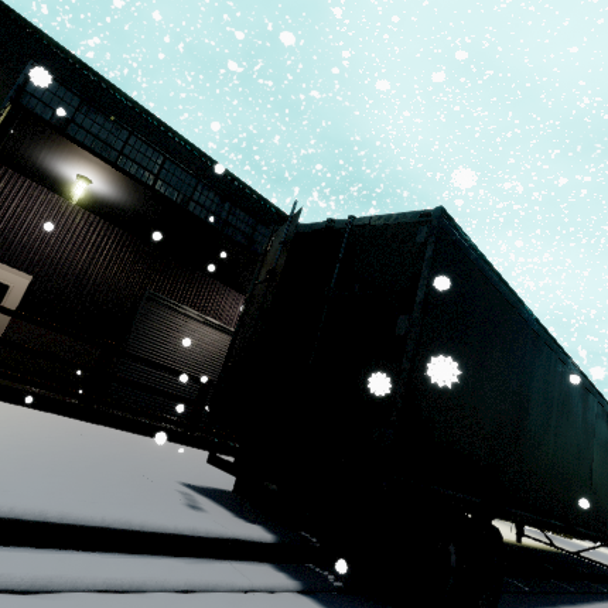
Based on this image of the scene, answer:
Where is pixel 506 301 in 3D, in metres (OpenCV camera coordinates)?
(2.73, -0.08, 6.31)

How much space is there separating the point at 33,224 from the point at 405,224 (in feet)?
36.8

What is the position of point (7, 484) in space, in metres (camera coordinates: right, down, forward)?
(-2.23, 1.32, 3.46)

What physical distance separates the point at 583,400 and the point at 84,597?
30.4 feet

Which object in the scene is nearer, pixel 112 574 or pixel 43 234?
pixel 112 574

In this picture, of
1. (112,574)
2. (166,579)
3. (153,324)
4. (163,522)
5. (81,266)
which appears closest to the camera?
(112,574)

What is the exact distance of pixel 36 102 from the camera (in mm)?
10275

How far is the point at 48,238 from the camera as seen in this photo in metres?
12.4

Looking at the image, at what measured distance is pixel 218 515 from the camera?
4765mm

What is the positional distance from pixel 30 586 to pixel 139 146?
11768 mm

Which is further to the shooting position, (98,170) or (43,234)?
(43,234)

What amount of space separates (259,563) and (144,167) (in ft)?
36.0

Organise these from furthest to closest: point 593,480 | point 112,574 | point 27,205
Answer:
point 27,205 → point 593,480 → point 112,574

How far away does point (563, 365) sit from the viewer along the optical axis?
8313mm

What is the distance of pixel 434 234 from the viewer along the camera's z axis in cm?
478

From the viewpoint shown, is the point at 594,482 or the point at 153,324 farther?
the point at 153,324

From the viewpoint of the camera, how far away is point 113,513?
11.5ft

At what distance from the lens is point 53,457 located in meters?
4.81

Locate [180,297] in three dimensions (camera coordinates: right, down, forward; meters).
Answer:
(-4.31, -0.32, 15.50)

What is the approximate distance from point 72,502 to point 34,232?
36.1ft

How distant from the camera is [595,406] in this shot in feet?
33.0

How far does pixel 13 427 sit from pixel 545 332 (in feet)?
25.8

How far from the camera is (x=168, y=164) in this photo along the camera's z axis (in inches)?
509
